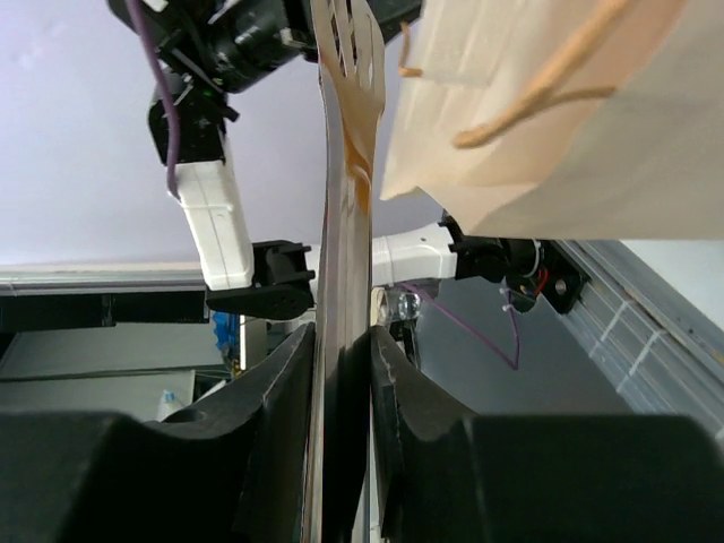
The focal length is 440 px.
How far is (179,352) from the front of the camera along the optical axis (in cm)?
308.7

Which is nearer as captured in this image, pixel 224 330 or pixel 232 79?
pixel 232 79

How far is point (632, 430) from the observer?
1.29 inches

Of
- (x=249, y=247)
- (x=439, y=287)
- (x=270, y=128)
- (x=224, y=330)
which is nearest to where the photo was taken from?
(x=249, y=247)

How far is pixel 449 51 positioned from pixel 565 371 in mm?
491

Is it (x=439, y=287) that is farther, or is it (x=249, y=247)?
(x=439, y=287)

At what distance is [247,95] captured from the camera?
71.9 centimetres

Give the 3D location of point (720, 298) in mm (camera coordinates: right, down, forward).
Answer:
(324, 18, 396)

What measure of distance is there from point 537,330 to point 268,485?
641 mm

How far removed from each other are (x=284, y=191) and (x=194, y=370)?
2.52 m

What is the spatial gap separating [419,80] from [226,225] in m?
0.29

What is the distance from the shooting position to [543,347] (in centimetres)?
63.9

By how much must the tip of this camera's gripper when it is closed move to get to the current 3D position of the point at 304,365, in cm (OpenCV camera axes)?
(-0.9, 0.6, -3.3)

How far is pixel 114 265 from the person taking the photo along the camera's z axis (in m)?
0.88

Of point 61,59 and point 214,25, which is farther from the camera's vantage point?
point 61,59

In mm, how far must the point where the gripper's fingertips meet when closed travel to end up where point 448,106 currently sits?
169

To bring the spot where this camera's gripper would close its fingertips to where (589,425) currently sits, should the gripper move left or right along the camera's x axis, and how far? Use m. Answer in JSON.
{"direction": "right", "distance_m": 0.024}

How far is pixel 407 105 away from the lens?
0.27 metres

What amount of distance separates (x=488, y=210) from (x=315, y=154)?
2.139 ft

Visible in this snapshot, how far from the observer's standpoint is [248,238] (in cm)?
52.0

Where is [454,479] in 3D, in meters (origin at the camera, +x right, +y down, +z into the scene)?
(0.008, 0.018, 0.039)

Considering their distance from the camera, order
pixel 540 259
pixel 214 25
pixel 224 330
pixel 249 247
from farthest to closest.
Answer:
1. pixel 224 330
2. pixel 540 259
3. pixel 249 247
4. pixel 214 25

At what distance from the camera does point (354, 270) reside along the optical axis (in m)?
0.14

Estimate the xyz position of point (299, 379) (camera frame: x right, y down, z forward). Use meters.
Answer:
(-0.015, 0.024, 0.107)

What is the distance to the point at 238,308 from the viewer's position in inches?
21.88

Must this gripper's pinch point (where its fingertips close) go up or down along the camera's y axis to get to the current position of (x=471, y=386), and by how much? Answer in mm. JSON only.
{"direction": "down", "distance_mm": 191}

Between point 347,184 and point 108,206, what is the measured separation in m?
0.81
